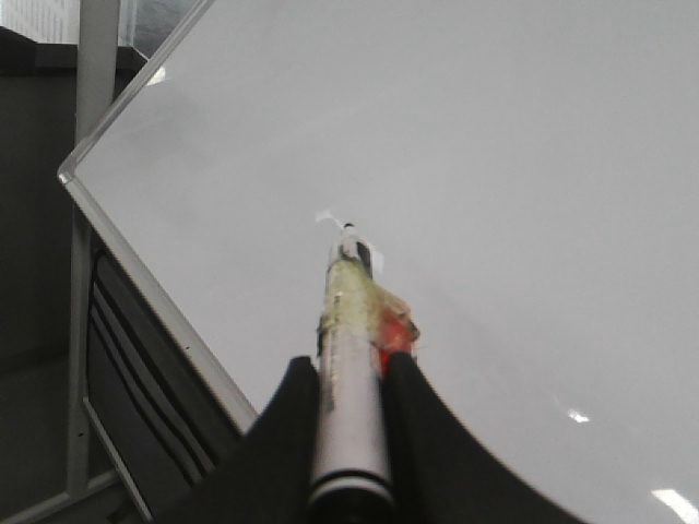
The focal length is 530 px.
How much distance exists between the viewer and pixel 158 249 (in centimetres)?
52.9

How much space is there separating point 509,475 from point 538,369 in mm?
301

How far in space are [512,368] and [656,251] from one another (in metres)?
0.117

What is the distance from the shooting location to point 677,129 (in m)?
0.354

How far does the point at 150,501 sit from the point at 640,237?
692 millimetres

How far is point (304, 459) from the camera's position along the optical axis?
7.8cm

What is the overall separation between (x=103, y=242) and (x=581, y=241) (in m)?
0.462

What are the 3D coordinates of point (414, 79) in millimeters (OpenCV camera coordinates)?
(52, -146, 458)

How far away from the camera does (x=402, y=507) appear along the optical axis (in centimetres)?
8.3

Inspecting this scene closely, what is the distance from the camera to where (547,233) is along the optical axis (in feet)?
1.228

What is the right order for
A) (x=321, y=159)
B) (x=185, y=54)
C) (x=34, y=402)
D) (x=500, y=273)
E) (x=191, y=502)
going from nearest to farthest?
(x=191, y=502) < (x=500, y=273) < (x=321, y=159) < (x=185, y=54) < (x=34, y=402)

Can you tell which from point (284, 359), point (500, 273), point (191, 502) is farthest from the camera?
point (284, 359)

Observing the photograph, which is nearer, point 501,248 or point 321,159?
point 501,248

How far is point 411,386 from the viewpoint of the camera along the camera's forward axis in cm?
9.7

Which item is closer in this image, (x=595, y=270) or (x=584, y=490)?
(x=584, y=490)

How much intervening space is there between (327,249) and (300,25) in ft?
0.788

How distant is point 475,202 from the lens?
15.88 inches

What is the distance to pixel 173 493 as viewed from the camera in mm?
651

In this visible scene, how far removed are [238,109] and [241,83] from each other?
1.19 inches

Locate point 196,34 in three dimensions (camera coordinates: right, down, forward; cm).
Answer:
(-17.5, -24.0, 59.7)

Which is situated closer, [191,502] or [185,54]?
[191,502]

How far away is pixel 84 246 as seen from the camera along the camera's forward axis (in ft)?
2.303

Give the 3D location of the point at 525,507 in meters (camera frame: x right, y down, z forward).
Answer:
(0.021, 0.031, 0.064)
